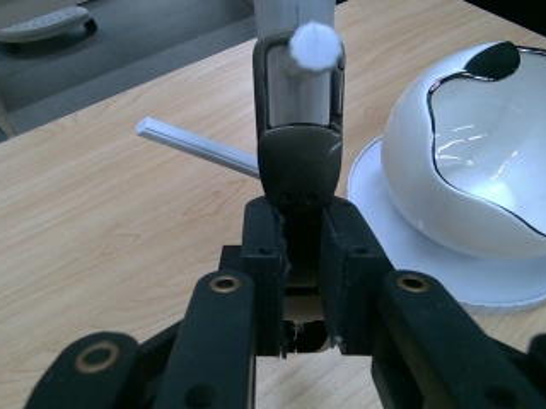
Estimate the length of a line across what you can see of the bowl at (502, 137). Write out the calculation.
Physical size ~ 11.9 cm
Opposite edges: (501, 41), (501, 256)
Size in pixels = 256 - 41 = 215 px
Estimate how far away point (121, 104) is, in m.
0.39
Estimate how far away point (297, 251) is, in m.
0.11
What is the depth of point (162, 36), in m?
1.60
